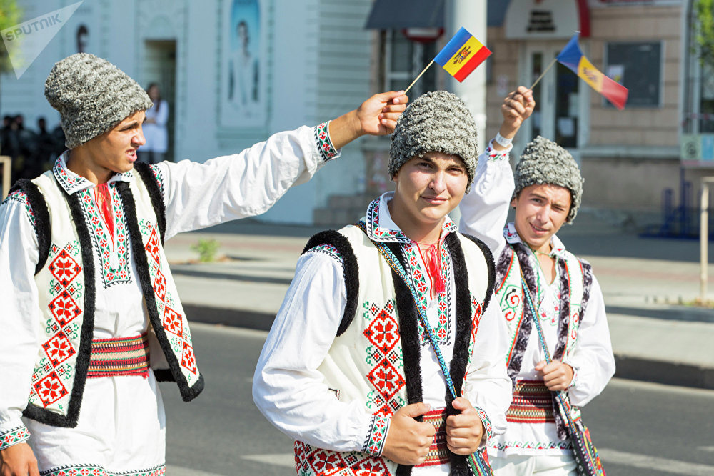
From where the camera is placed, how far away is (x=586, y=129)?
34.7 m

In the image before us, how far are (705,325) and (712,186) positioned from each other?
604 inches

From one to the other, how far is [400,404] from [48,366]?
1.39 meters

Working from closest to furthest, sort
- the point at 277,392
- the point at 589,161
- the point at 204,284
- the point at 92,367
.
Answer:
the point at 277,392
the point at 92,367
the point at 204,284
the point at 589,161

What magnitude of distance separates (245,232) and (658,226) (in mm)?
7523

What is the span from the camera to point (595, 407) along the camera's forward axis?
13430mm

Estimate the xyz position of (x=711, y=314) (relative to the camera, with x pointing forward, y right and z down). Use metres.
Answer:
(18.16, 3.36, 0.72)

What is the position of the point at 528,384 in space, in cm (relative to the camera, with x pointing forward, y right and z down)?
(652, 58, 50)

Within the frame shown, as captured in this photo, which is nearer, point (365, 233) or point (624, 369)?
point (365, 233)

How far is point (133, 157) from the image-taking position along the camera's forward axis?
19.6ft

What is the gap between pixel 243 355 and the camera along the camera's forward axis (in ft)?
53.7

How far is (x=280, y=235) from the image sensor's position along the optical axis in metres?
33.9

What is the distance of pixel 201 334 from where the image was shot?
60.2ft

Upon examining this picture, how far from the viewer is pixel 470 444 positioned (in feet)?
15.4

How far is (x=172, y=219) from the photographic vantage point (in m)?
6.21

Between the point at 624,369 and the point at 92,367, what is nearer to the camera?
the point at 92,367

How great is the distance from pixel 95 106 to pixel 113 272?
50 centimetres

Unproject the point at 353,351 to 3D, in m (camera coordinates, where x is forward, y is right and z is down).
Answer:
(4.65, -0.01, 0.28)

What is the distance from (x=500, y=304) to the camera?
6508 millimetres

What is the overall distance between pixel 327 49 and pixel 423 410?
33.3 metres

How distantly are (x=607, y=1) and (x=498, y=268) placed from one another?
27.6 m

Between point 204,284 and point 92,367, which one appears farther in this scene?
point 204,284

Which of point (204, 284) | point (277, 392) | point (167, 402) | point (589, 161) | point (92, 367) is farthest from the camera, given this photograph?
point (589, 161)
